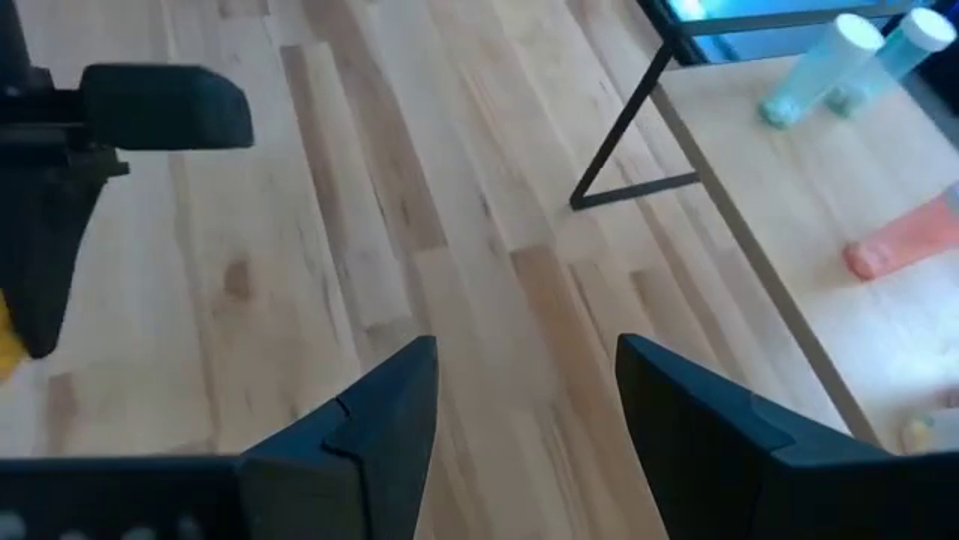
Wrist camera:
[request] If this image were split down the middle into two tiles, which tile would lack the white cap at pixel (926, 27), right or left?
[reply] Left.
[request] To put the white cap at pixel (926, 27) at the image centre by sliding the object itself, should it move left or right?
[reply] Left.
